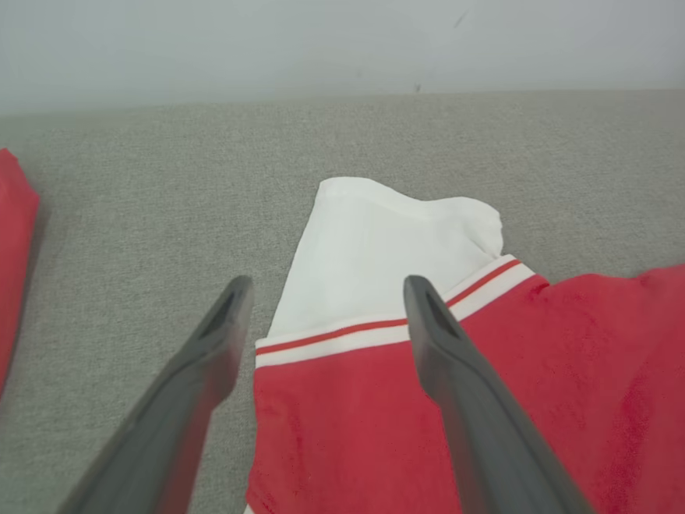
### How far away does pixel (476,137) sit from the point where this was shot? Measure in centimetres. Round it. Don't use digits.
thirty-two centimetres

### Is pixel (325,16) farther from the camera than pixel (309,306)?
yes

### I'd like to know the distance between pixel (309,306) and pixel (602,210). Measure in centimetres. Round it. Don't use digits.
twenty-three centimetres

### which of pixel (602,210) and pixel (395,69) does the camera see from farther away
pixel (395,69)

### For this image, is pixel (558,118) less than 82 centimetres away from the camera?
yes

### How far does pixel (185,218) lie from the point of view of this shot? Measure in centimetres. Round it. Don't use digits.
twenty-three centimetres

